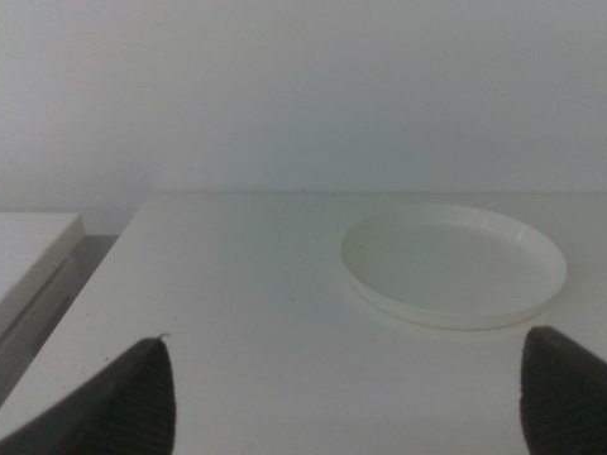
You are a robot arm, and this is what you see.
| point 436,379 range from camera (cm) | 35.8 |
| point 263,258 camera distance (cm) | 50.4 |
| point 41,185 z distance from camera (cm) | 65.7 |
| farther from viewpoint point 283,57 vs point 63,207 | point 63,207 |
